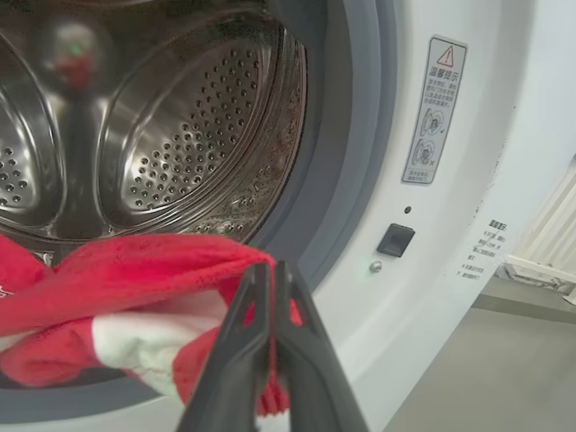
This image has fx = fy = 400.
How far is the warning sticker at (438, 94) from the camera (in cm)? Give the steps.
True size ≈ 8.0 cm
Endpoints: (420, 184), (450, 39)
Size in the image = √((450 - 420)² + (184 - 39)²) = 148 px
Distance = focal length × true size / size in the image = 400 × 8.0 / 148 = 21.6 cm
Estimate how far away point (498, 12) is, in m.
0.195
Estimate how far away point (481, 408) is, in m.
0.933
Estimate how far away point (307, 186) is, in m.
0.234
